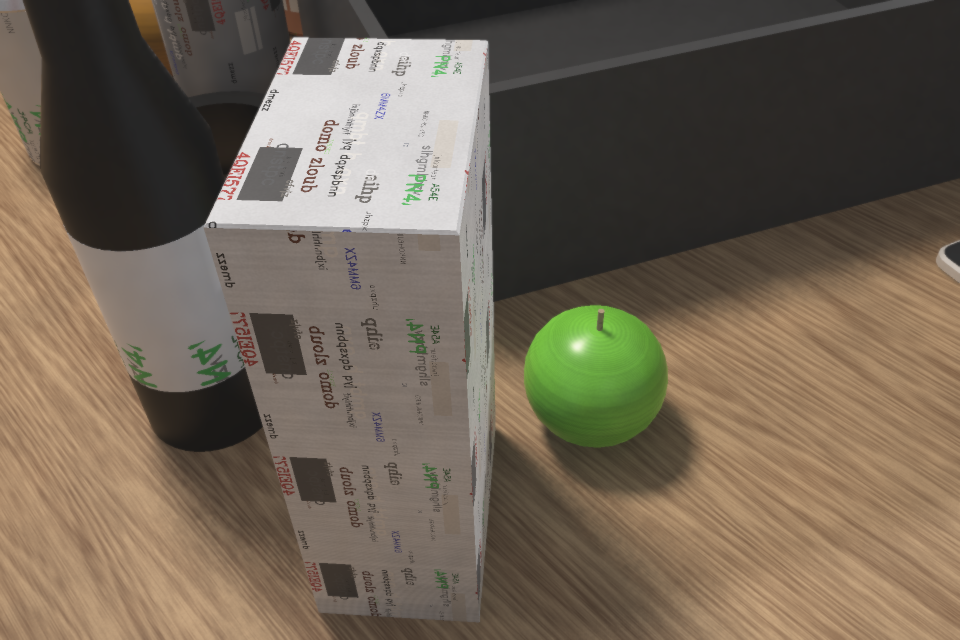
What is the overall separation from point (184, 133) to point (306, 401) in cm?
11.6

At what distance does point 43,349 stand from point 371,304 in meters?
0.291

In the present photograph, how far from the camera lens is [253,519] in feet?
1.233

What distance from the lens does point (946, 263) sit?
46.9 centimetres

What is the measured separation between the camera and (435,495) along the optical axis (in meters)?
0.285

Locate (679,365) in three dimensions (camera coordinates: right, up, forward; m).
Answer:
(0.094, -0.022, 0.432)

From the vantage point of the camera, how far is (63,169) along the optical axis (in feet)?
0.998

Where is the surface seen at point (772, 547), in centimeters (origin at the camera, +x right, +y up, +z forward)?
(11.6, -9.0, 36.0)

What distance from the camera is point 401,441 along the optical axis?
10.51 inches

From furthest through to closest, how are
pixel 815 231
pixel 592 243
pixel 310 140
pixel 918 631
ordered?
pixel 815 231 → pixel 592 243 → pixel 918 631 → pixel 310 140

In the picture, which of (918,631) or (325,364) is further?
(918,631)

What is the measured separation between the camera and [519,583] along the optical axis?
0.352m

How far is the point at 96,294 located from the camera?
34.7cm

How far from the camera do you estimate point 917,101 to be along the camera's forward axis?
1.563 ft

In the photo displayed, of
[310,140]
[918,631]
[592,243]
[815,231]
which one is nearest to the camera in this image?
[310,140]

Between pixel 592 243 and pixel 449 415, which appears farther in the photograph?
pixel 592 243

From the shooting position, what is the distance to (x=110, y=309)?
0.347m

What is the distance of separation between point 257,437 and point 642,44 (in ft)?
1.346

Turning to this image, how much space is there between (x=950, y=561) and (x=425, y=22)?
499mm

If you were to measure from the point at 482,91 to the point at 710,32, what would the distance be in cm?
45.5

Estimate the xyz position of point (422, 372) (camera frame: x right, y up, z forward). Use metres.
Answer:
(-0.015, -0.014, 0.245)

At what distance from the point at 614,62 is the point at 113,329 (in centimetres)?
23.7

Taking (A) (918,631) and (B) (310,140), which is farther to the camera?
(A) (918,631)
